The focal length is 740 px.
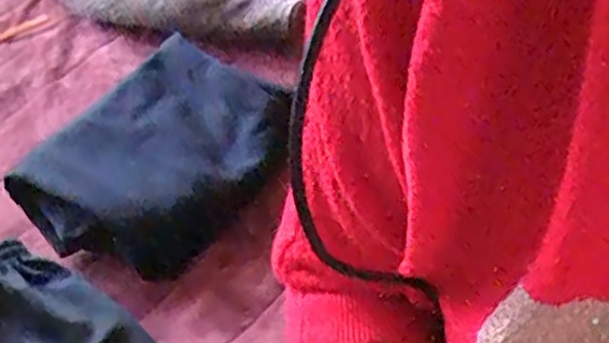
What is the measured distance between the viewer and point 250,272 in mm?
777

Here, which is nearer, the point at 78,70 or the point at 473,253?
the point at 473,253

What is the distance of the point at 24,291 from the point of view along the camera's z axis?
736 mm

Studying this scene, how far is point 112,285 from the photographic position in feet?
2.531

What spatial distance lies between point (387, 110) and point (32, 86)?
0.862 meters

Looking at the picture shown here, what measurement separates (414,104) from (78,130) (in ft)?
2.231

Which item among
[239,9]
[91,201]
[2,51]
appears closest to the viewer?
[91,201]

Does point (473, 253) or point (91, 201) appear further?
point (91, 201)

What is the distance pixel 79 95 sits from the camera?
1.031 m

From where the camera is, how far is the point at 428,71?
249 millimetres

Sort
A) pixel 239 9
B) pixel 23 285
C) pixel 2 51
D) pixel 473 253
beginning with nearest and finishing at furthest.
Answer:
pixel 473 253
pixel 23 285
pixel 239 9
pixel 2 51

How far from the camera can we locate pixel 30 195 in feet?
2.681

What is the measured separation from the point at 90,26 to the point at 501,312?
93.9 cm

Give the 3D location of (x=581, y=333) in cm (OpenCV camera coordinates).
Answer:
(10.5, 6.1, 27.8)

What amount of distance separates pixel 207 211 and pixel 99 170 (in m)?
0.140

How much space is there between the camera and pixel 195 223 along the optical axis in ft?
2.662

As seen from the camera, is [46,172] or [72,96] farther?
[72,96]

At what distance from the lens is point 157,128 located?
877 millimetres

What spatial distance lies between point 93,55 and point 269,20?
0.282 m

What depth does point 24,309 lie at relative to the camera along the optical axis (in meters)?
0.722

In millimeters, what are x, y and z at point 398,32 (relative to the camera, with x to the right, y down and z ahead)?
(33, -49, 262)

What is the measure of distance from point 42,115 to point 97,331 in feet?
1.353

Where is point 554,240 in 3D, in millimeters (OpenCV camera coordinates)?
(86, 24, 254)
